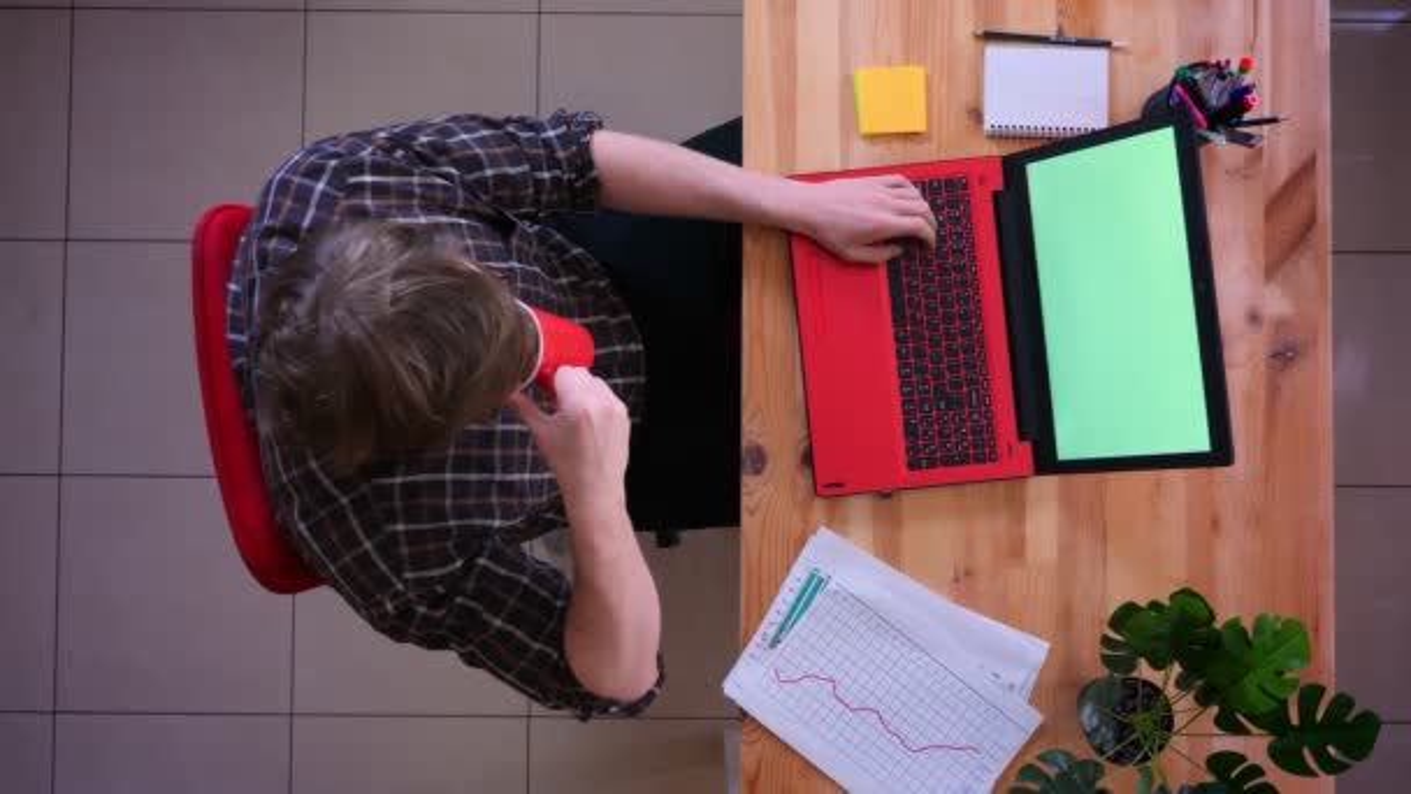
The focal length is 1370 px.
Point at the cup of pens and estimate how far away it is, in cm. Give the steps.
Location: (1214, 103)
Opposite edges: (1156, 91), (1282, 119)
Size in the image = sqrt((1282 - 1156)^2 + (119 - 91)^2) = 129 px
Actual size: about 14.4 cm
Depth = focal length * actual size / size in the image = 1370 * 14.4 / 129 = 152.9 cm
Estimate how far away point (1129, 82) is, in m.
1.62
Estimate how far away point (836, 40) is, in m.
1.61
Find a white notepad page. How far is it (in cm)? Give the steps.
Location: (1045, 89)
Opposite edges: (985, 94), (1105, 87)
Size in the image = sqrt((1105 - 985)^2 + (94 - 87)^2) = 120 px
Actual size: about 14.2 cm
Depth = focal length * actual size / size in the image = 1370 * 14.2 / 120 = 162.1 cm
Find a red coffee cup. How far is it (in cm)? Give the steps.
Location: (558, 347)
Opposite edges: (551, 393), (560, 316)
Size in the image = sqrt((560 - 551)^2 + (393 - 316)^2) = 78 px
Actual size: about 7.9 cm
Depth = focal length * actual size / size in the image = 1370 * 7.9 / 78 = 138.8 cm
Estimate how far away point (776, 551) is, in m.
1.59
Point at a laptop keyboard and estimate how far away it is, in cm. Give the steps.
Location: (943, 340)
Opposite edges: (936, 179), (948, 465)
Size in the image = sqrt((948 - 936)^2 + (465 - 179)^2) = 286 px
Actual size: about 32.7 cm
Depth = focal length * actual size / size in the image = 1370 * 32.7 / 286 = 156.6 cm
